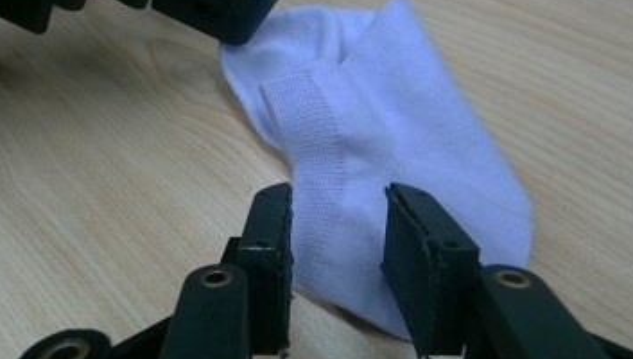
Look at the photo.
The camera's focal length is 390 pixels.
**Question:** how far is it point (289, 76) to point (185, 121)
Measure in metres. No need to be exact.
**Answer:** My estimate is 0.05 m.

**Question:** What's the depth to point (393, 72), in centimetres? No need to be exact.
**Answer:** Maybe 14 cm.

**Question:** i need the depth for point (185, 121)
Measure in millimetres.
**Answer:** Depth: 148 mm.

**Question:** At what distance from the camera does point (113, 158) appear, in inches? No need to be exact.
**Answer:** That's 6 in.

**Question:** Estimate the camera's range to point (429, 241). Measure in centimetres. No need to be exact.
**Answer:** Approximately 7 cm.

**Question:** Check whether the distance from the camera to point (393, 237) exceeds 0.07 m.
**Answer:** Yes.

